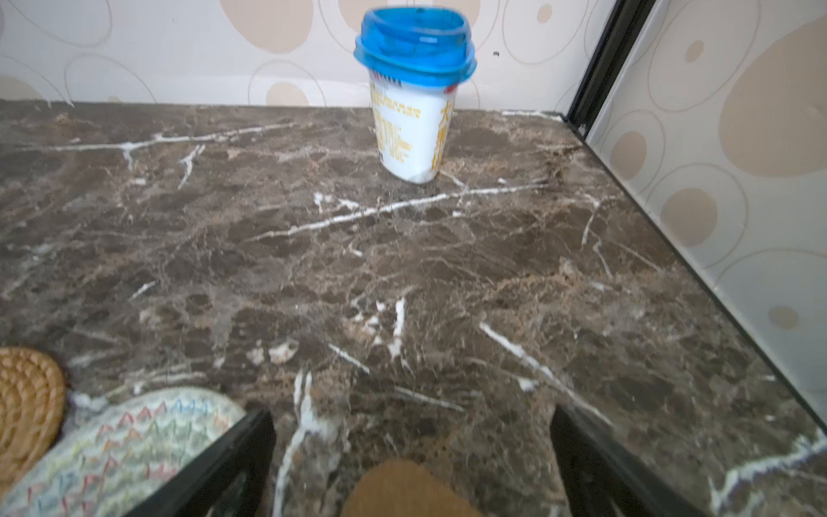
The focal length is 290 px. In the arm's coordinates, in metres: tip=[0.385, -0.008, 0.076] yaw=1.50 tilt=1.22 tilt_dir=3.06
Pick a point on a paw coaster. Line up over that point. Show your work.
Paw coaster: at (402, 487)
Spot straight below the gripper: (407, 461)
Gap right in the picture ≈ -0.002 m
Gap up in the picture ≈ -0.010 m
Picture right, in the arm's axes = (cos(yaw), sin(yaw)) = (cos(1.50), sin(1.50)) = (0.071, 0.997)
Picture up, in the arm's axes = (-sin(yaw), cos(yaw)) = (-0.997, 0.071)
Move = gap right × picture right + gap up × picture up = -0.002 × (0.071, 0.997) + (-0.010) × (-0.997, 0.071) = (0.010, -0.003) m
New position = tip + move = (0.385, -0.008) + (0.010, -0.003) = (0.395, -0.011) m
Length of the move = √(0.010² + (-0.003)²) = 0.010 m
Lined up already (within 0.02 m)? 0.010 < 0.02, so yes
